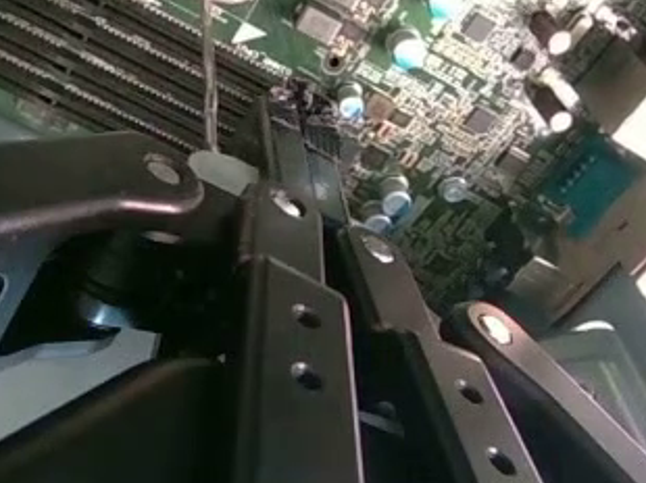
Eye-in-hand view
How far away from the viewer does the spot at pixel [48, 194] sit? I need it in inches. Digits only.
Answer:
3.7
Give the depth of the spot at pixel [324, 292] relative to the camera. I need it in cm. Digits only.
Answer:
10.1
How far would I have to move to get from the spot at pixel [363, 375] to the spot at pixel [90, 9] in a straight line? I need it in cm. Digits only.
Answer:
13.3
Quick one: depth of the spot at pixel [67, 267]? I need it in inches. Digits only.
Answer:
4.1
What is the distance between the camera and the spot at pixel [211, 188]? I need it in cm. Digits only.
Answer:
12.1
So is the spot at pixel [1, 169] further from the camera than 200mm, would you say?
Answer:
No
